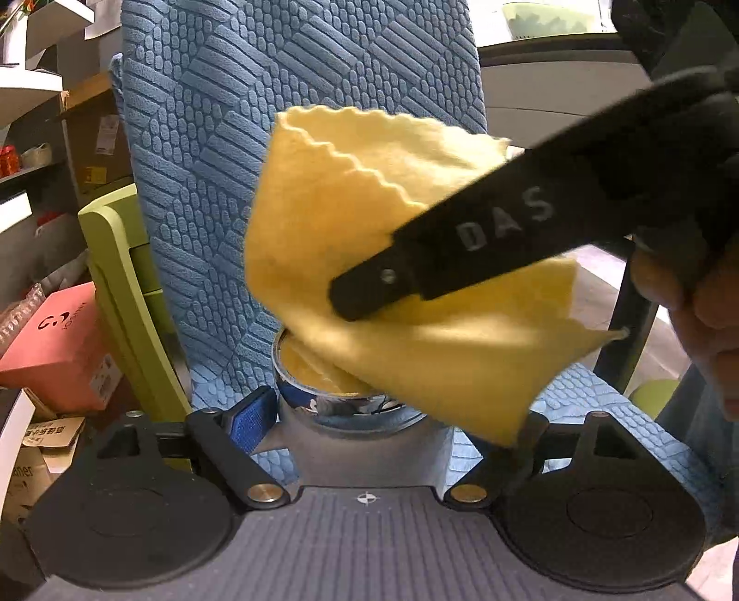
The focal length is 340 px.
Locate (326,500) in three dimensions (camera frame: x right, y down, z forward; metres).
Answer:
(-0.008, 0.038, 0.062)

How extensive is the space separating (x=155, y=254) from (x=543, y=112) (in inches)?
22.68

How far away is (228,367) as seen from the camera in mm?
313

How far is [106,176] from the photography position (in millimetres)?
826

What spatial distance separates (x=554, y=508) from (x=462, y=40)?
0.40 meters

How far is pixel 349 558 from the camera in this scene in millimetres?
46

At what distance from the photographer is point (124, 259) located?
0.36 meters

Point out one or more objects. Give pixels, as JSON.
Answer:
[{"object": "yellow cloth", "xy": [370, 221]}, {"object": "metal container", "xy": [323, 397]}]

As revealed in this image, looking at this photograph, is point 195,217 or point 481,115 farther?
point 481,115

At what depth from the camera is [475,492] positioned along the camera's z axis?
0.207 ft

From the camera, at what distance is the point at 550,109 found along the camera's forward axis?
425 mm

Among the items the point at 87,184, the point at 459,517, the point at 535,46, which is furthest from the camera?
the point at 87,184

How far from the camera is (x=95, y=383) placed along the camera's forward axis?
465mm

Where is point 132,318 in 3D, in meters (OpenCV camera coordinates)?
(-0.320, 0.011, 0.395)

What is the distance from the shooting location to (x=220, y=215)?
273mm

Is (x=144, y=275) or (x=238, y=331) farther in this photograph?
(x=144, y=275)

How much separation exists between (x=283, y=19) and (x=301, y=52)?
0.136 ft

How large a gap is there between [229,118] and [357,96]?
4.62 inches
